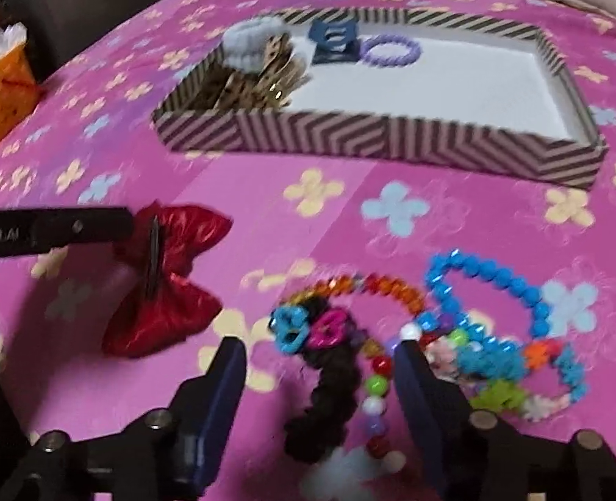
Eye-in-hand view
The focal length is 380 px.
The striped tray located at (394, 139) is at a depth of 22 cm.
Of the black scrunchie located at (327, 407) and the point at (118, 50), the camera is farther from the point at (118, 50).
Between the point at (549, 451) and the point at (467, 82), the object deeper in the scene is the point at (467, 82).
